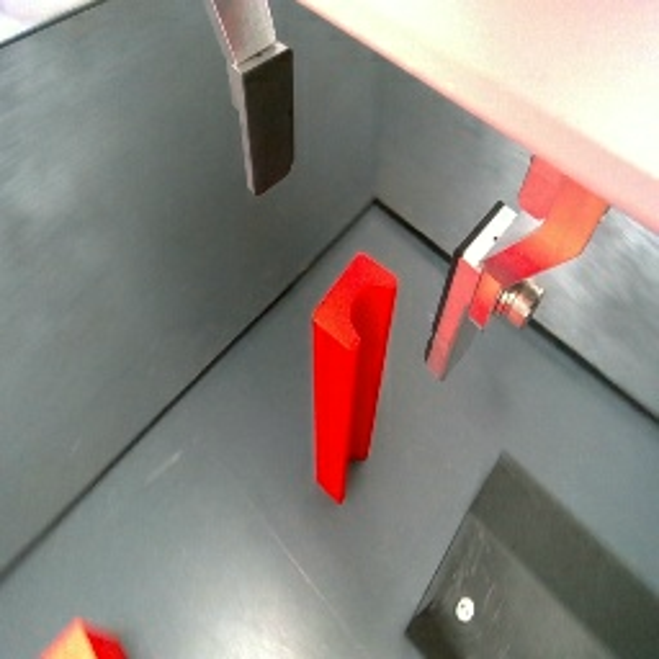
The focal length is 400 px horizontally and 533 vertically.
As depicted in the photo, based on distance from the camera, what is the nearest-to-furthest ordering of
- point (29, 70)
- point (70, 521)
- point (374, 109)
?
point (29, 70), point (70, 521), point (374, 109)

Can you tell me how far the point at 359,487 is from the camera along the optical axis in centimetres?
29.6

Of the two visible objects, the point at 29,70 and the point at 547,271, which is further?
the point at 547,271

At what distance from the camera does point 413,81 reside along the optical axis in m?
0.402

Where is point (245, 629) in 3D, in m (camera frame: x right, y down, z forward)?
(-0.048, 0.142, 0.255)

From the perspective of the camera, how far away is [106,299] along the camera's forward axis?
0.290 meters

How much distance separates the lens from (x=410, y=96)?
40.4cm

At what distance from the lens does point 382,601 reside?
26.3 centimetres

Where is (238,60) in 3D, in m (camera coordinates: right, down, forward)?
(-0.026, -0.064, 0.125)

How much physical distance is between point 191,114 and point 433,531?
0.299 metres

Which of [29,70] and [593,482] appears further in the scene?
[593,482]

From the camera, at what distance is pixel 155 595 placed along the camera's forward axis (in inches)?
10.36

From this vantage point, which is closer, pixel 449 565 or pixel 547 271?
pixel 449 565

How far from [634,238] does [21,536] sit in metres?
0.481

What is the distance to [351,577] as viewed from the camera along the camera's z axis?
0.883 ft

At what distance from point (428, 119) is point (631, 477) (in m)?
0.288

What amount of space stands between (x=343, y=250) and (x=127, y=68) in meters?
0.214

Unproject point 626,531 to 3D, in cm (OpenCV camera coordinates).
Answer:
(21.6, 10.6, 28.3)

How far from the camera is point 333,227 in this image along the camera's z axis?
39.6 centimetres

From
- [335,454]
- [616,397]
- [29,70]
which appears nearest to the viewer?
[335,454]

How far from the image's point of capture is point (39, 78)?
264mm

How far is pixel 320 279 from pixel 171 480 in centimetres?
18.5

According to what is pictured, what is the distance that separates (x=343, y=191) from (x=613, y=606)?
31.9cm
